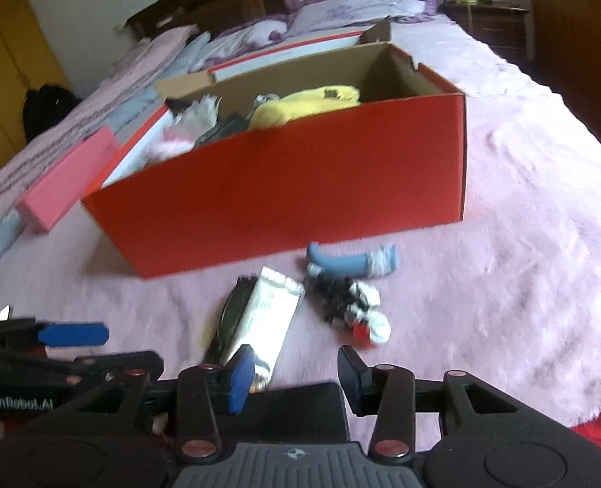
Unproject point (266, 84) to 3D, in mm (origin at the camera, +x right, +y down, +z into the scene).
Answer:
(-45, -220, 413)

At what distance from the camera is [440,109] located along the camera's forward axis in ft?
0.662

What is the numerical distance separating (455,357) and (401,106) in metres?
0.170

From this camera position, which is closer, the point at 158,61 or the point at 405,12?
the point at 405,12

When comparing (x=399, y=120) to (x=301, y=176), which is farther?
(x=301, y=176)

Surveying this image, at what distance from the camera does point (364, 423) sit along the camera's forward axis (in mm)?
174

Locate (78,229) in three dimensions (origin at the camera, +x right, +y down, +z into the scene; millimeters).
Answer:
(-400, -35, 498)

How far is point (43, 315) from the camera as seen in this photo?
13.86 inches

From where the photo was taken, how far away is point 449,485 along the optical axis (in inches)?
1.58

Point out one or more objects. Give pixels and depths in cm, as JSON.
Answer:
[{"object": "foil packet", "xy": [268, 319], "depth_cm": 23.1}]

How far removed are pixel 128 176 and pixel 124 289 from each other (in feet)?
0.485

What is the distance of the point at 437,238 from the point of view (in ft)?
0.863

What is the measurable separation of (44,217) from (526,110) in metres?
0.917

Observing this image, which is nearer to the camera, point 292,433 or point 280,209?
point 292,433

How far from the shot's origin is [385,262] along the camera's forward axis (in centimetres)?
24.1

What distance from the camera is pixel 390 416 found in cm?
6.5

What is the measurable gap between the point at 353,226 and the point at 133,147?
26.9 centimetres

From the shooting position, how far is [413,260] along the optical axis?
0.254 metres
